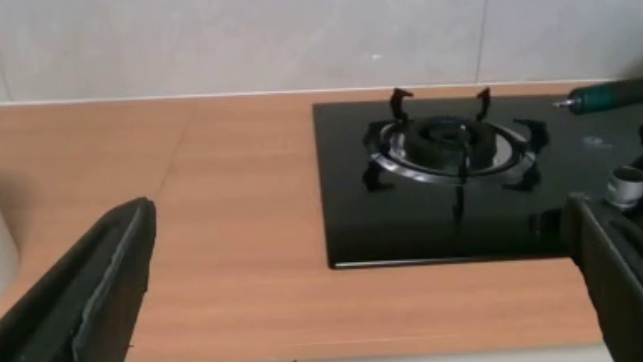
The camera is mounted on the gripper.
Estimate how far from the lens the point at [341, 40] is. Use cm. Round it. Number only.
93
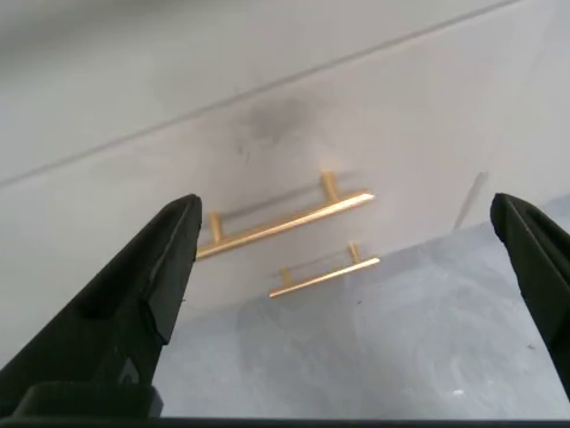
Estimate how far from the lens the point at [299, 263] is. Use cm. Round it. Number only.
50
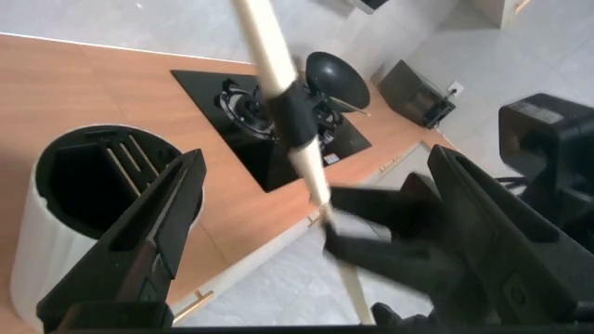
Estimate how far from the lens the point at [483, 81] is. Use cm. Round it. Number only.
165
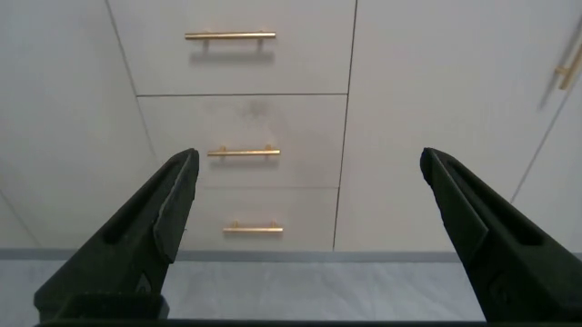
Estimate how far from the lens the point at [222, 103] is. Use cm. Round it. Number only.
59
